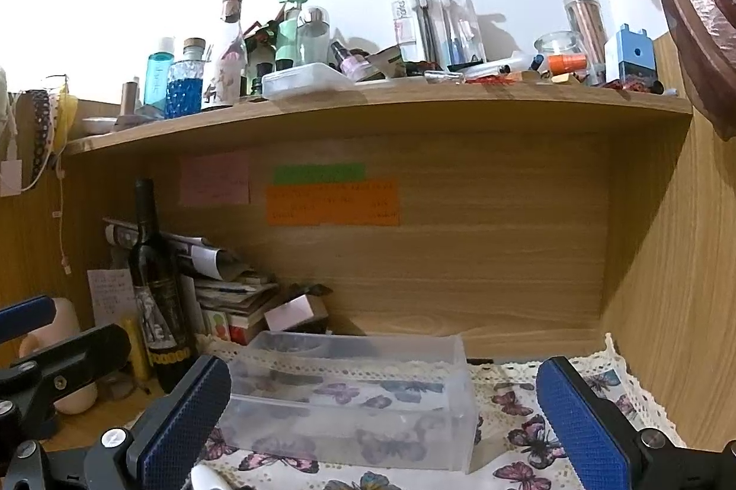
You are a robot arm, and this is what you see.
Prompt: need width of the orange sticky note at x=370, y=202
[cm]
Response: 6.1

